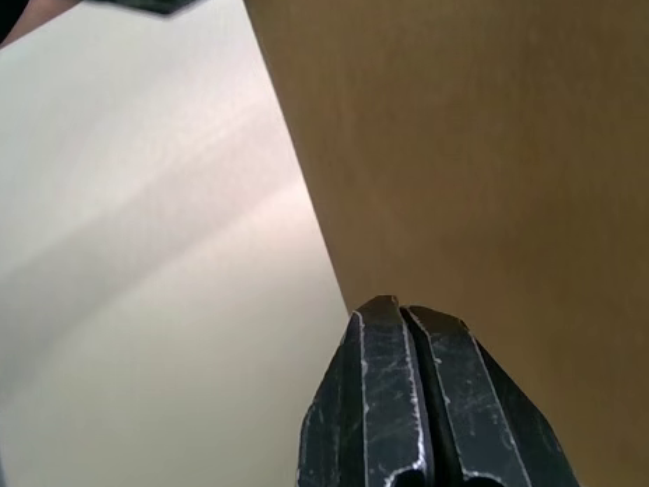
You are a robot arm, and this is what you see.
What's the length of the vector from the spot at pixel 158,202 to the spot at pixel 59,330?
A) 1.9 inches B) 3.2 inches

B

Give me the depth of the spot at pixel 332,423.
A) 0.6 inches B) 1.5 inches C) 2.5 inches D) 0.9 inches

C

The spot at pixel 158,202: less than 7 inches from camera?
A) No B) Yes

A

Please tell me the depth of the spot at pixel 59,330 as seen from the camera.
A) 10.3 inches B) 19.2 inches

A

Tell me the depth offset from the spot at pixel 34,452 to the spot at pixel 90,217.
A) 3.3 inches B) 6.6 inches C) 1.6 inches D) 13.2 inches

A

